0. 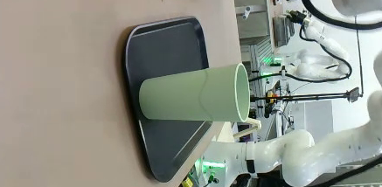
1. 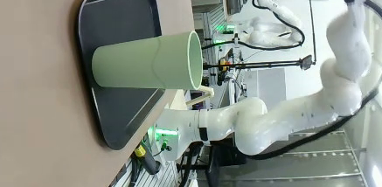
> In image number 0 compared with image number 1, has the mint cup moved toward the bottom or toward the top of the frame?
toward the bottom
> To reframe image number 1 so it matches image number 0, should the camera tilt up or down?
up
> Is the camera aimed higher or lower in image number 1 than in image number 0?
lower
